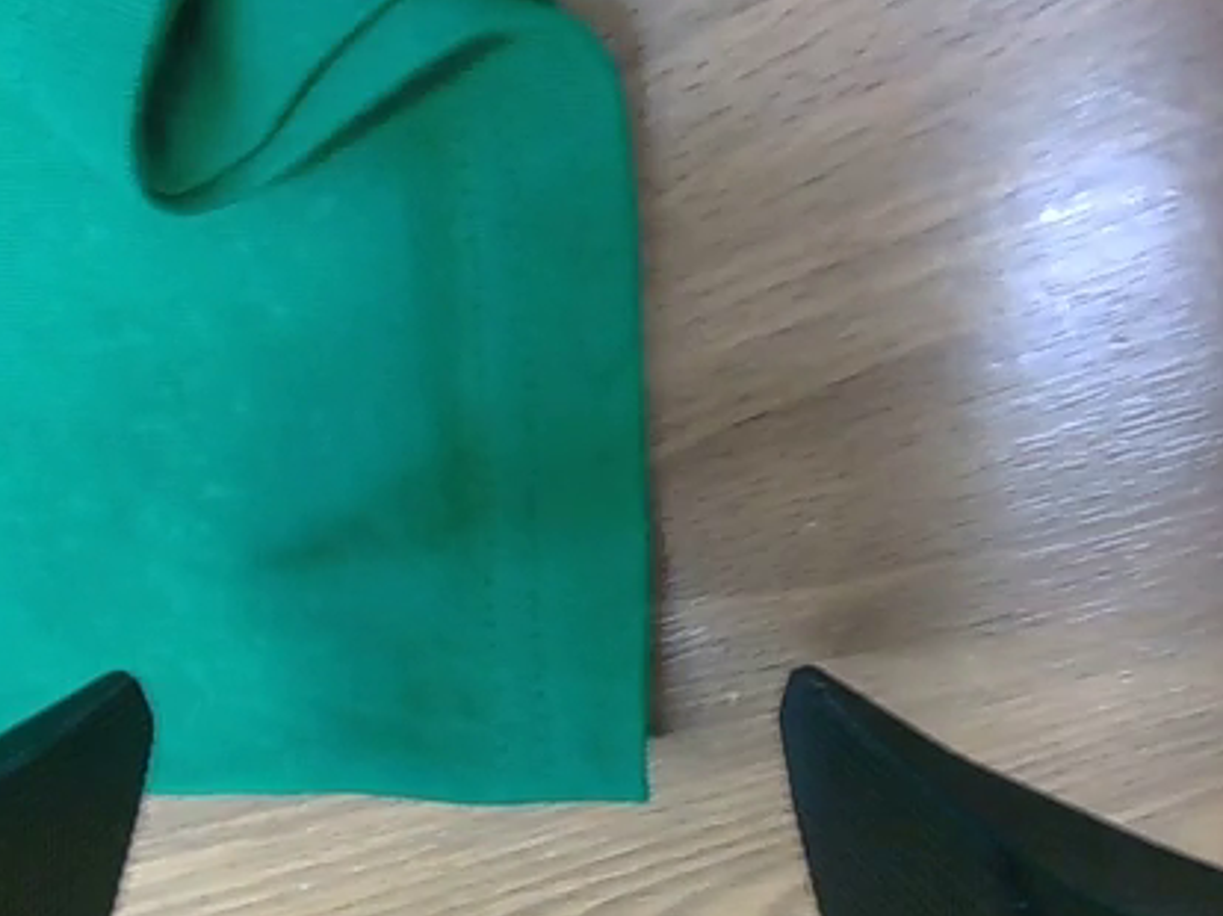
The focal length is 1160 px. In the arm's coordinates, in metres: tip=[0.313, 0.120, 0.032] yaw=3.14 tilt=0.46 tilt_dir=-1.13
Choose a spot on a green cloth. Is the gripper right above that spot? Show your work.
Green cloth: pixel (93, 252)
Where the gripper would land: (487, 630)
Offset right in the picture ≈ -0.051 m
Offset up in the picture ≈ 0.052 m
Picture right, in the arm's axes = (cos(yaw), sin(yaw)) = (cos(3.14), sin(3.14)) = (-1.000, 0.002)
Picture up, in the arm's axes = (-sin(yaw), cos(yaw)) = (-0.002, -1.000)
Move = offset right × picture right + offset up × picture up = -0.051 × (-1.000, 0.002) + 0.052 × (-0.002, -1.000) = (0.051, -0.052) m
Goal = tip + move = (0.313, 0.120) + (0.051, -0.052) = (0.364, 0.068) m
Distance to move = √(0.051² + (-0.052)²) = 0.073 m
Lined up (within 0.02 m)? 0.073 ≥ 0.02, so no
